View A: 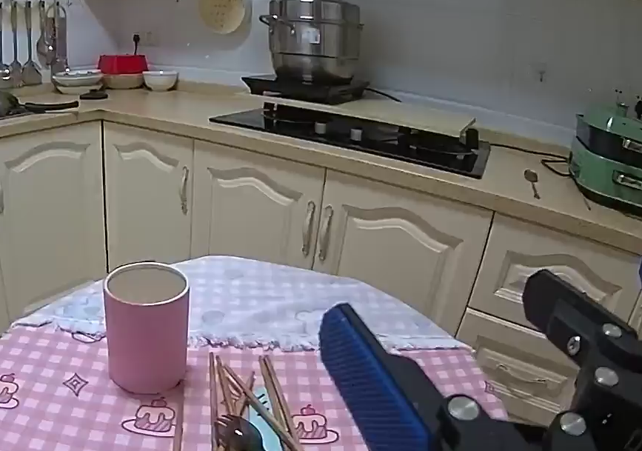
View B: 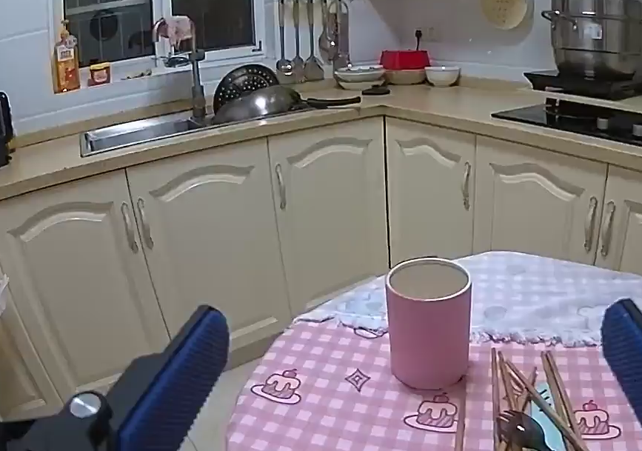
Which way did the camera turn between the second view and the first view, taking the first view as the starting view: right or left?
Left.

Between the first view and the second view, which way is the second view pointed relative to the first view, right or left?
Left.

